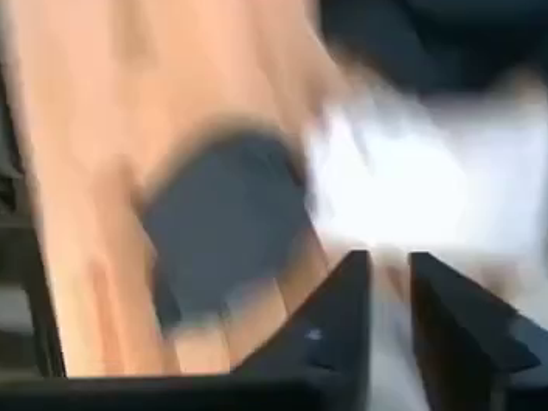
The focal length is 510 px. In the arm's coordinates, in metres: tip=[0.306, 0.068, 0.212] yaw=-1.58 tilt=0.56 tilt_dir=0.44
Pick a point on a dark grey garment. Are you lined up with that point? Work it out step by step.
Dark grey garment: pixel (225, 222)
Where the gripper would land: (458, 262)
Offset right in the image ≈ -0.144 m
Offset up in the image ≈ 0.025 m
Image right, in the arm's axes = (cos(yaw), sin(yaw)) = (cos(-1.58), sin(-1.58)) = (-0.009, -1.000)
Image up, in the arm's axes = (-sin(yaw), cos(yaw)) = (1.000, -0.009)
Move = offset right × image right + offset up × image up = -0.144 × (-0.009, -1.000) + 0.025 × (1.000, -0.009) = (0.026, 0.144) m
New position = tip + move = (0.306, 0.068) + (0.026, 0.144) = (0.332, 0.212) m
Length of the move = √(0.026² + 0.144²) = 0.146 m
Lined up (within 0.02 m)? 0.146 ≥ 0.02, so no
